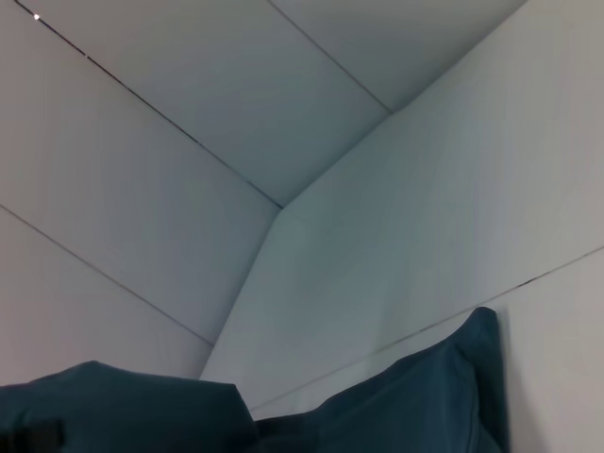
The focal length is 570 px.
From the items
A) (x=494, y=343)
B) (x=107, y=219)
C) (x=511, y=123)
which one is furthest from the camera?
(x=107, y=219)

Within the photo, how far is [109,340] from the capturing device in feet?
3.28

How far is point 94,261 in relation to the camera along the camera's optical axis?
40.91 inches

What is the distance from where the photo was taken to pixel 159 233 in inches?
45.05

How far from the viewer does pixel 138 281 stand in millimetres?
1078

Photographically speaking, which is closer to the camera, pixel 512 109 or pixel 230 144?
pixel 512 109

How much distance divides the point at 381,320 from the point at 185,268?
2.076 ft

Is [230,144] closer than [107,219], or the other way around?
[107,219]

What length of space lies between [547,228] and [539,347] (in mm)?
120

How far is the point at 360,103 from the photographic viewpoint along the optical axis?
1.07 meters

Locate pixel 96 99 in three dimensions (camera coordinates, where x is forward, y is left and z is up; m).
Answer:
(1.148, 0.420, 0.258)

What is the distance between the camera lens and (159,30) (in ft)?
3.52

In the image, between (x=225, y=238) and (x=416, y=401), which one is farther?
(x=225, y=238)

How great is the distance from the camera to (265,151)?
4.054 ft

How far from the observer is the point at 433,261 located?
23.61 inches

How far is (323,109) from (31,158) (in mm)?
539

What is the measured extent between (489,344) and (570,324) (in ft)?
0.21

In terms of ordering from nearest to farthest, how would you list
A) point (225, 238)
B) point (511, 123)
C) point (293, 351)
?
1. point (511, 123)
2. point (293, 351)
3. point (225, 238)

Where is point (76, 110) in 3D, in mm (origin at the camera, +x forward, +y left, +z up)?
(1115, 446, 228)

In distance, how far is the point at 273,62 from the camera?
1.06 metres

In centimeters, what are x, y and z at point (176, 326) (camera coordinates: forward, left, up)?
(109.1, 24.8, -18.5)

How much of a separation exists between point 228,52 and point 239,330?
51.3 cm

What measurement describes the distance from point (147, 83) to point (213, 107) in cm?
14.0
